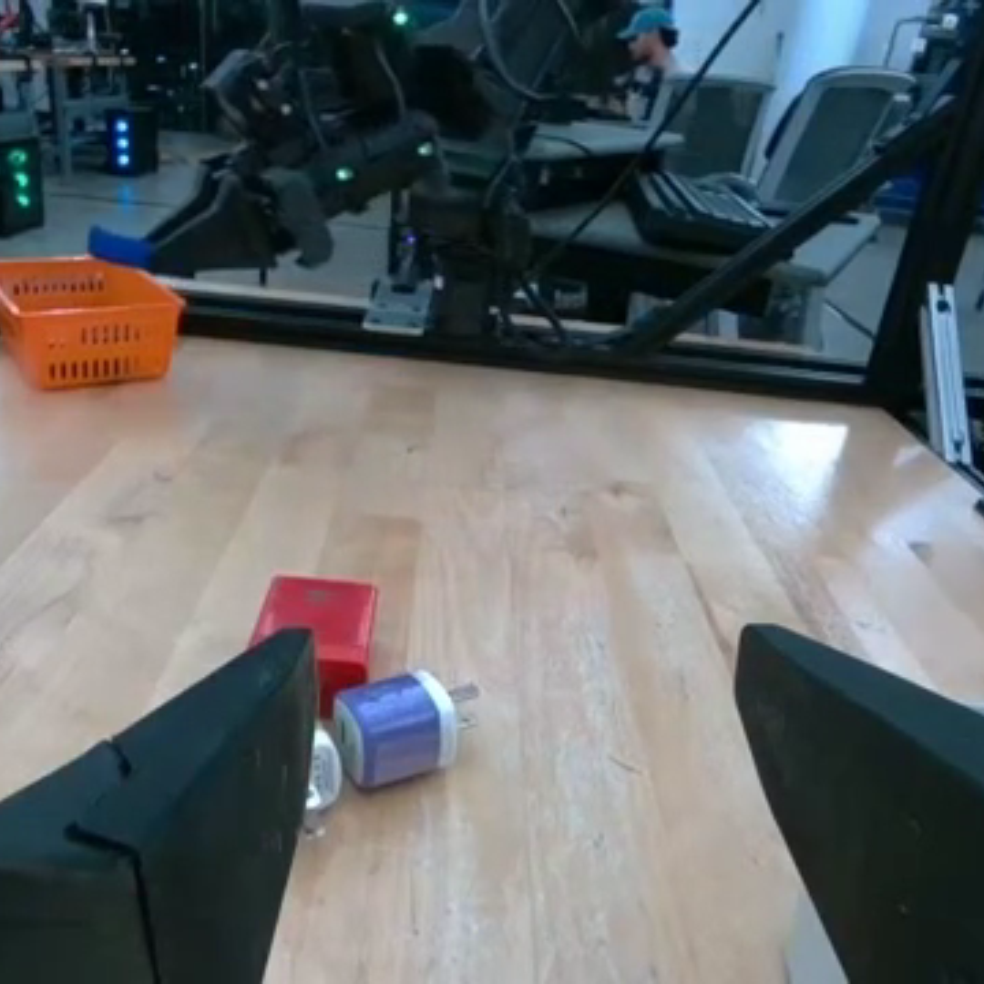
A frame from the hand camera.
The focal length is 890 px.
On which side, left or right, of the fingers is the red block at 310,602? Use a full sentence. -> Measured against the claw, the red block at 310,602 lies left.
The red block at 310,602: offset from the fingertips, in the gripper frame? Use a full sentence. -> Go 6.2 cm to the left, 10.0 cm down and 21.6 cm forward.
